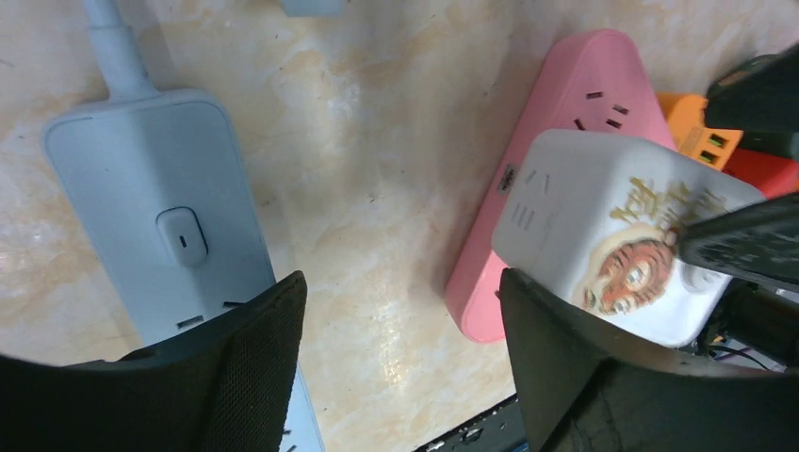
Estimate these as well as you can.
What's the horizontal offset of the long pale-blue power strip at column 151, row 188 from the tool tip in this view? 7.0 cm to the left
